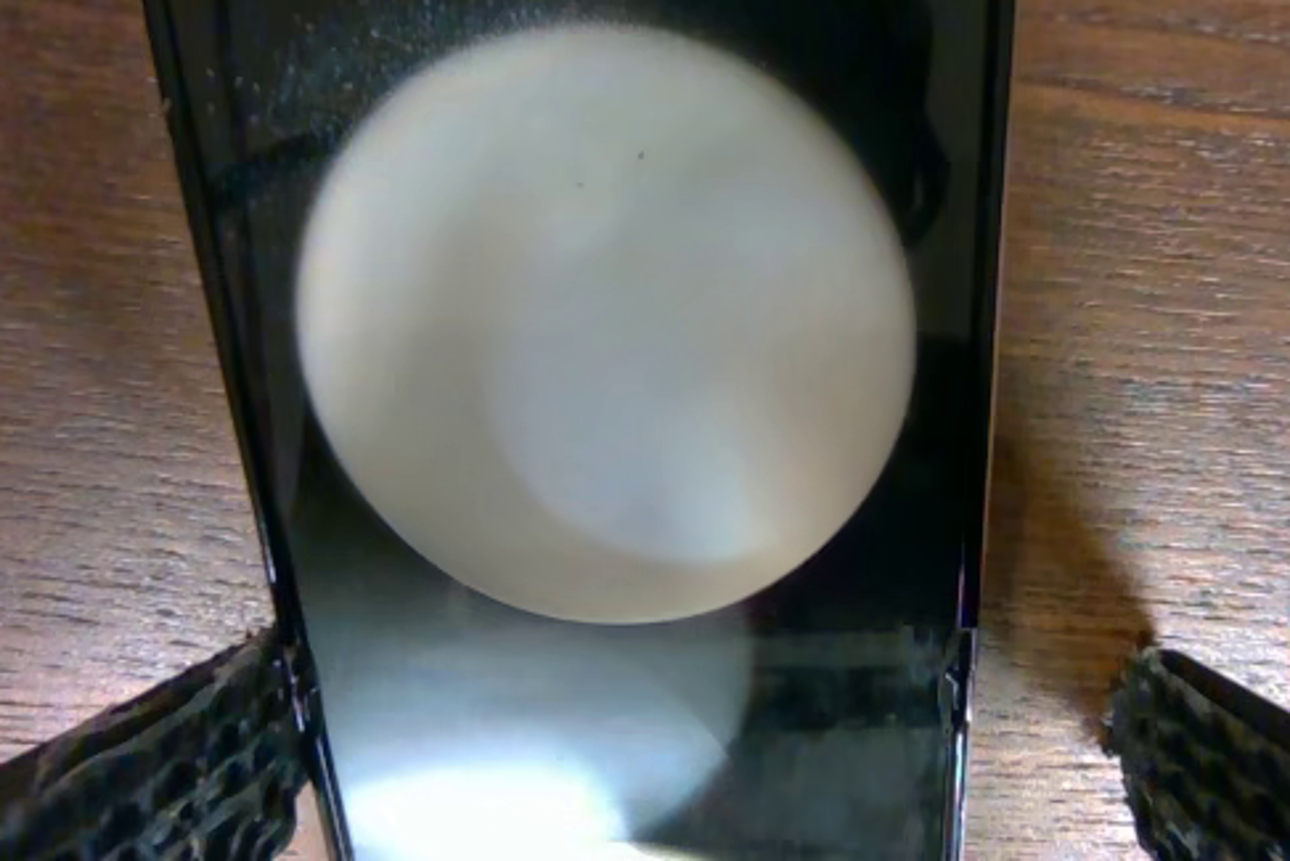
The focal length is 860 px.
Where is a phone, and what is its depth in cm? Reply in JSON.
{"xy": [748, 729], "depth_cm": 9.2}
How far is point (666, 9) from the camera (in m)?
0.071
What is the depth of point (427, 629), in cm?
8.8
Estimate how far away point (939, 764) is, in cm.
9.7
